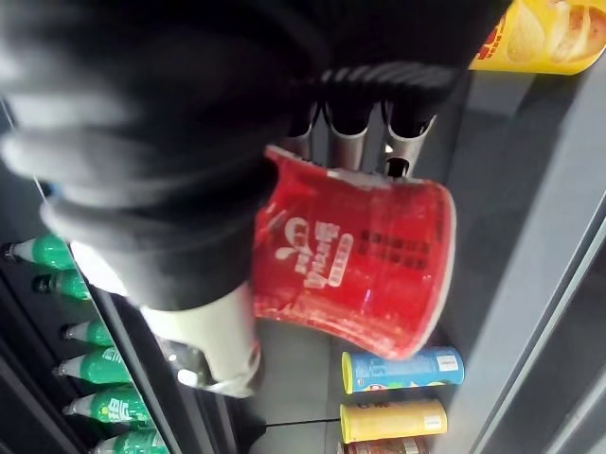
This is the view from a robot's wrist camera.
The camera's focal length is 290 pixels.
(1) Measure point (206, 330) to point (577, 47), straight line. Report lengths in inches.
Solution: around 12.4 inches
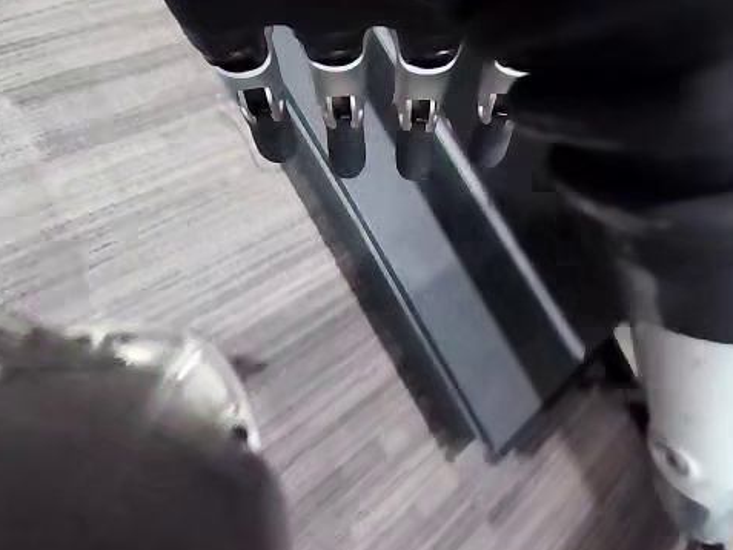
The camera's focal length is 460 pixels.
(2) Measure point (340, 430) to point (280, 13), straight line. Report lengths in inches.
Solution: around 23.5 inches
